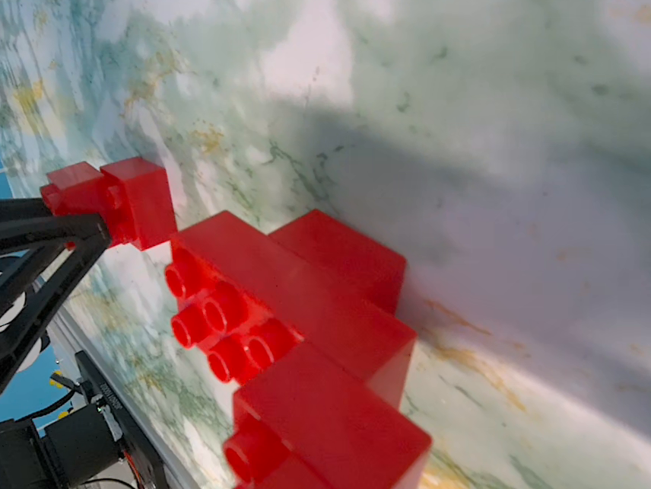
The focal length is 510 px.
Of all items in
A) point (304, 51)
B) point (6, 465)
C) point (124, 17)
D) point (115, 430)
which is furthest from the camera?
point (115, 430)

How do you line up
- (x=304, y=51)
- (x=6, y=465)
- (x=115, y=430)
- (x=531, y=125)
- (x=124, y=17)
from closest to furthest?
(x=531, y=125) < (x=304, y=51) < (x=124, y=17) < (x=6, y=465) < (x=115, y=430)

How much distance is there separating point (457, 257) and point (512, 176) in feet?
0.073

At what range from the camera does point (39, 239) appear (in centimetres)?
20.3

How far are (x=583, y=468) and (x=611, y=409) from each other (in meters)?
0.017

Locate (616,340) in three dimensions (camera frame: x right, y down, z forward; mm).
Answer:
(53, 17, 99)

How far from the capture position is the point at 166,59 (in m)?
0.193

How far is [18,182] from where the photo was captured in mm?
532

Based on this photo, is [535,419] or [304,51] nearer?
[535,419]

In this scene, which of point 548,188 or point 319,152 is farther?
point 319,152

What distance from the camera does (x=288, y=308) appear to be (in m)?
0.109

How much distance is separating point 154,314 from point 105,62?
5.44 inches

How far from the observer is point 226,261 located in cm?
12.1

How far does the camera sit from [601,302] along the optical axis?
0.099 meters

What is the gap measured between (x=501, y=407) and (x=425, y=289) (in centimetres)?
3.1

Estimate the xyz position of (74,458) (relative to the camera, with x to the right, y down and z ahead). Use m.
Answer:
(-0.241, 0.192, 0.459)

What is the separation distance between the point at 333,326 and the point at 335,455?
1.12 inches

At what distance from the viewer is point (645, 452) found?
101 mm

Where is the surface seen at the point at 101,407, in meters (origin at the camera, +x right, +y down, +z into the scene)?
(-0.230, 0.157, 0.495)

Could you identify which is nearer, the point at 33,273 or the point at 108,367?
the point at 33,273

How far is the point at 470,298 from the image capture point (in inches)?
4.74

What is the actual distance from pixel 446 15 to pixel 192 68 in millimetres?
105

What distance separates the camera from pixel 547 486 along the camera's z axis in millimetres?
120
